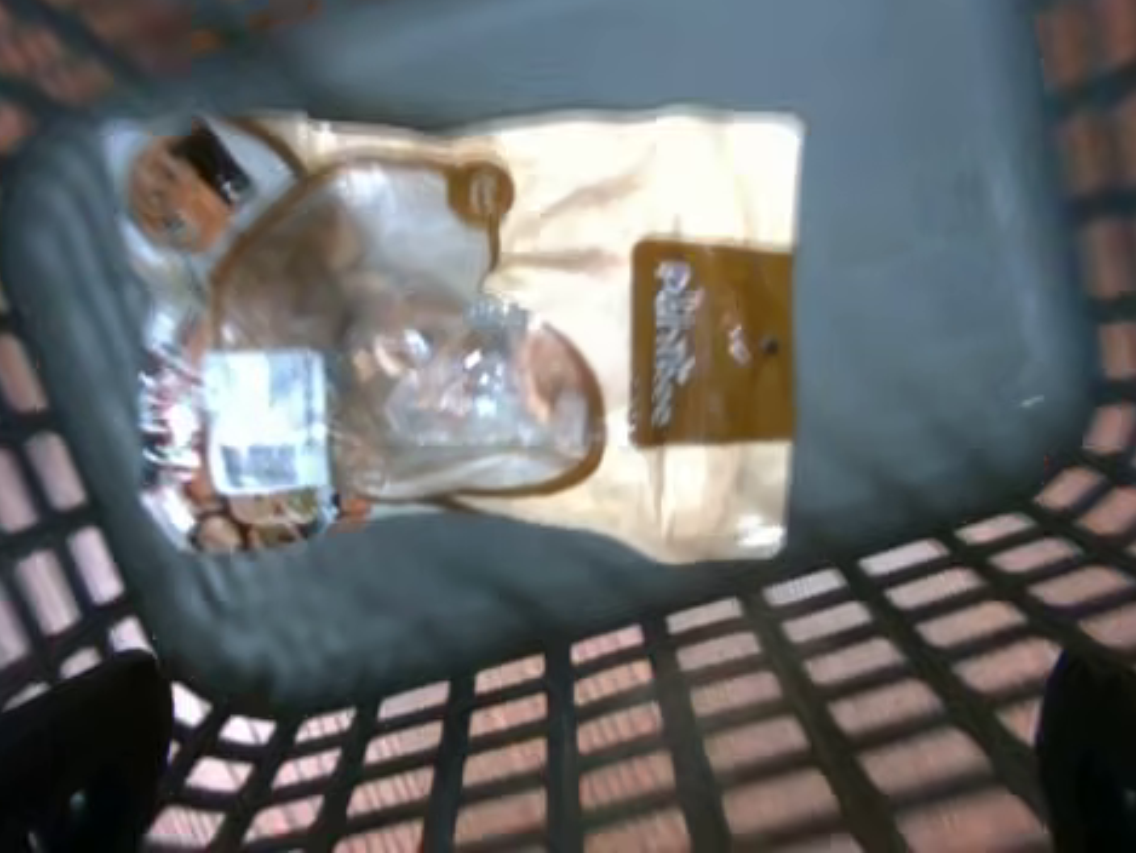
Of the brown label at (x=710, y=292) and the white barcode label at (x=265, y=384), the smaller one in real life is the white barcode label.
For the brown label at (x=710, y=292) to get to the white barcode label at (x=265, y=384), it must be dragged across the image to the left.
